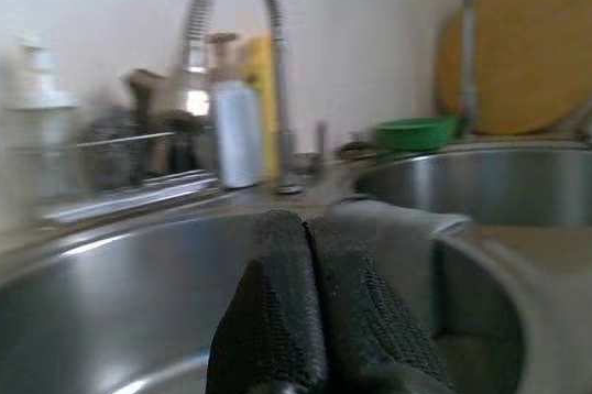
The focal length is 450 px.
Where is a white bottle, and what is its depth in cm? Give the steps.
Location: (234, 99)
Edge pixels: (226, 34), (246, 186)
Size in pixels = sqrt((246 - 226)^2 + (186 - 34)^2) = 153 px
True size ≈ 18.5 cm
Distance = focal length * true size / size in pixels = 450 * 18.5 / 153 = 54.4 cm
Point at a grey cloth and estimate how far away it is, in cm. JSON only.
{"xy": [396, 233], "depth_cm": 39.6}
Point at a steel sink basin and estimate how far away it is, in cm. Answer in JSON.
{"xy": [152, 288], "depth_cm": 44.4}
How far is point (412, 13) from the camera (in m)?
0.84
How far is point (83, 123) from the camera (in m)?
0.47
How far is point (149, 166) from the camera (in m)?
0.48
